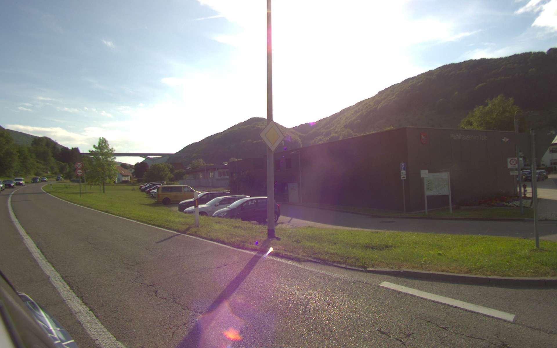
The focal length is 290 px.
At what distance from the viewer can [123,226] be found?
926 centimetres

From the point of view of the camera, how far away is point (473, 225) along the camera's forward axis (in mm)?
12505

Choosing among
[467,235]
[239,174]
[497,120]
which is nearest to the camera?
[467,235]

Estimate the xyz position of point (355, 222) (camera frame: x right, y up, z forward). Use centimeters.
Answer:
(453, -267, 1607)

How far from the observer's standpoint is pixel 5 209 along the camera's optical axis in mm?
15429

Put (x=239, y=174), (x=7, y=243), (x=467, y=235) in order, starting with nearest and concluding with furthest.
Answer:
(x=7, y=243)
(x=467, y=235)
(x=239, y=174)

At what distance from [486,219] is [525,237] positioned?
5.90m

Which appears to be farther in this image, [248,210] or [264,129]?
[248,210]

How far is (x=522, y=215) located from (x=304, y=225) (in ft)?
33.5

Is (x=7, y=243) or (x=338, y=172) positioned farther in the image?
(x=338, y=172)

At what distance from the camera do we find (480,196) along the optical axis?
62.2 feet

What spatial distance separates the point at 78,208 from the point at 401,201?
20.0 m

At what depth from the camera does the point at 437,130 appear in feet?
68.6

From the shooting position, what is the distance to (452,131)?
21.9m

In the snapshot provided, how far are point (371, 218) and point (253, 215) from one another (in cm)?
760

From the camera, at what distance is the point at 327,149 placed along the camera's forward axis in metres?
26.9

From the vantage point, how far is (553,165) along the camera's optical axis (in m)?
68.4

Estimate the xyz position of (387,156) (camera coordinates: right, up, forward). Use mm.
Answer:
(8176, 1148, 20953)

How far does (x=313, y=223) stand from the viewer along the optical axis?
1630 cm

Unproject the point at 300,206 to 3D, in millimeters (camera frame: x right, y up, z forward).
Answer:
(2353, -2899, 25805)

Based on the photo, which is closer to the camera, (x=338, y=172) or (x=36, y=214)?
(x=36, y=214)

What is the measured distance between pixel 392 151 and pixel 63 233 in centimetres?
1914

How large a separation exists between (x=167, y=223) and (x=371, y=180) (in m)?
16.9
